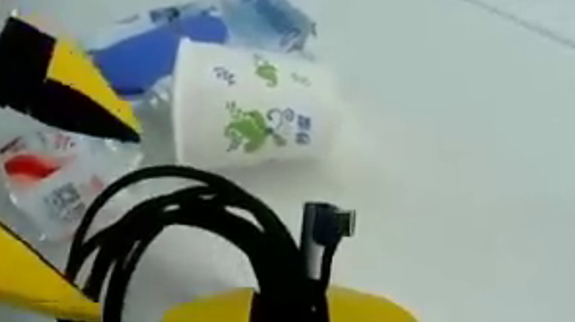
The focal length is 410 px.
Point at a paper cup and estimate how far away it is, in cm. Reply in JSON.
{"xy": [253, 107], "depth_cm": 19.9}
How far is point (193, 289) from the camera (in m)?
0.183
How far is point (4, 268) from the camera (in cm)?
8.6
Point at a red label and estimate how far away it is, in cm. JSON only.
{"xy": [37, 171], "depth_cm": 17.2}
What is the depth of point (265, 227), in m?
0.131
